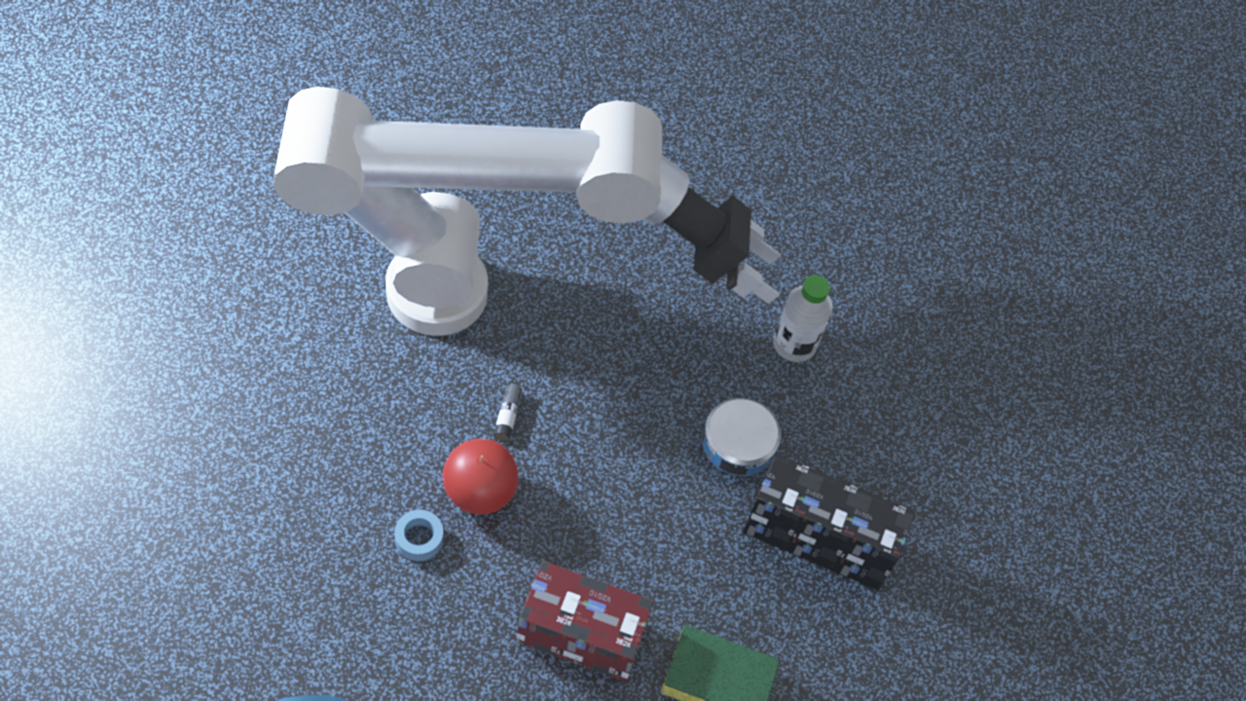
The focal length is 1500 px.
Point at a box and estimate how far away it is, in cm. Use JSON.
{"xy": [583, 620], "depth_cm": 150.7}
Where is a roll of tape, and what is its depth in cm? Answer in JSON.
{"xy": [419, 520], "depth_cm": 160.5}
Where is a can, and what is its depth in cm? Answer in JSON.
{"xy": [741, 436], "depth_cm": 167.2}
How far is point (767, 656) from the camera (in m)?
1.55
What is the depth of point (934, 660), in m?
1.60
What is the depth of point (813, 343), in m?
1.74
